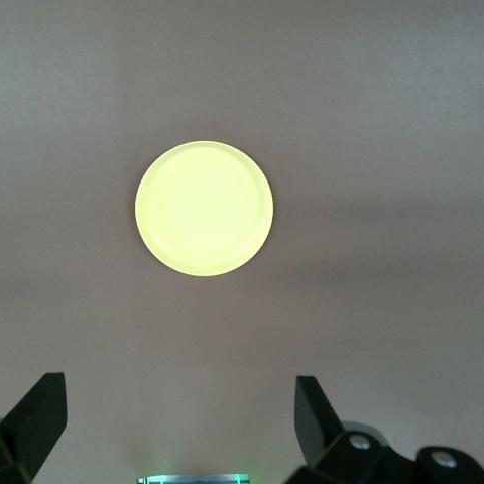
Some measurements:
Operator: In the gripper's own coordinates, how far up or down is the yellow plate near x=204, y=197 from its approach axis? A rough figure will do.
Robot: 3 inches up
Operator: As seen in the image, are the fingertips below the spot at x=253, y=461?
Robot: no
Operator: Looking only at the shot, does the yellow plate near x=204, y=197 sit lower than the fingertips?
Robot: no
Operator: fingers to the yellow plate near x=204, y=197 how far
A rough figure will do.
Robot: approximately 15 inches
